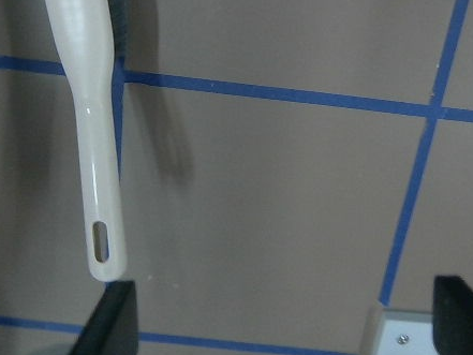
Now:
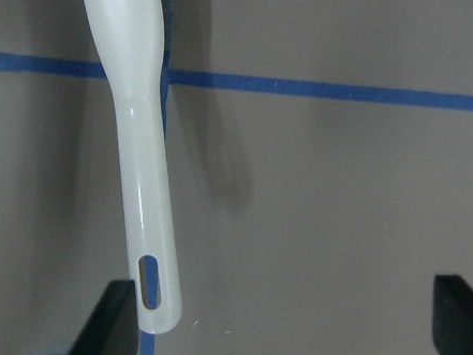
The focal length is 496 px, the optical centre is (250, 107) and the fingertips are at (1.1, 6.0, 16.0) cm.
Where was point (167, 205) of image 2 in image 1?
[116, 183]
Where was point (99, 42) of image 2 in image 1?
[62, 54]
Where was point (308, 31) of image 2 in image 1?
[238, 43]
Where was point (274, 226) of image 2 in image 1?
[213, 200]
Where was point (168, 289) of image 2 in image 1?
[115, 247]
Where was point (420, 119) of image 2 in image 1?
[331, 116]
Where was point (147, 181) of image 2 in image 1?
[99, 164]
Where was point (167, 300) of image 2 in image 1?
[114, 256]
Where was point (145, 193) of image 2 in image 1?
[98, 173]
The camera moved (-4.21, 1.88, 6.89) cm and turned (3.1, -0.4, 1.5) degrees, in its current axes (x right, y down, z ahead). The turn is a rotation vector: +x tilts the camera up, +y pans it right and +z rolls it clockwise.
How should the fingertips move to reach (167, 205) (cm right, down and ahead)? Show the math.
In image 1: (116, 183)
Lens distortion: small
With the camera's turn undone = (116, 183) rotated by (-3.1, 0.4, -1.5) degrees = (121, 214)
Parallax in x = 121 - 167 = -46 px
Pixels from centre = 121 - 250 = -129 px
Depth = (focal length * move right - pixels from centre * move ahead) / parallax = (496 * (-4.21) - (-129) * 6.89) / (-46) = (-2088.16 - (-888.81)) / (-46) = -1199.35 / (-46) = 26.1 cm
Right of the camera = (x - centre x) * depth / focal length = (167 - 250) * 26.1 / 496 = -4.4 cm
Down from the camera = (y - centre y) * depth / focal length = (205 - 107) * 26.1 / 496 = 5.2 cm
Offset = (right, down, depth) - fingertips = (-4.4, 5.2, 26.1) - (1.1, 6.0, 16.0) = (-5.5, -0.8, 10.1) cm
Is that point where the fingertips would close? no
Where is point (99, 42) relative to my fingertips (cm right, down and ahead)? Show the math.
In image 1: (62, 54)
Lens distortion: small
With the camera's turn undone = (62, 54) rotated by (-3.1, 0.4, -1.5) degrees = (66, 86)
Parallax in y = 86 - 42 = 44 px
Pixels from centre = 86 - 107 = -21 px
Depth = (focal length * move down - pixels from centre * move ahead) / parallax = (496 * 1.88 - (-21) * 6.89) / 44 = (932.48 - (-144.69)) / 44 = 1077.17 / 44 = 24.5 cm
Right of the camera = (x - centre x) * depth / focal length = (99 - 250) * 24.5 / 496 = -7.5 cm
Down from the camera = (y - centre y) * depth / focal length = (42 - 107) * 24.5 / 496 = -3.2 cm
Offset = (right, down, depth) - fingertips = (-7.5, -3.2, 24.5) - (1.1, 6.0, 16.0) = (-8.6, -9.2, 8.5) cm
Is that point where the fingertips would close? no
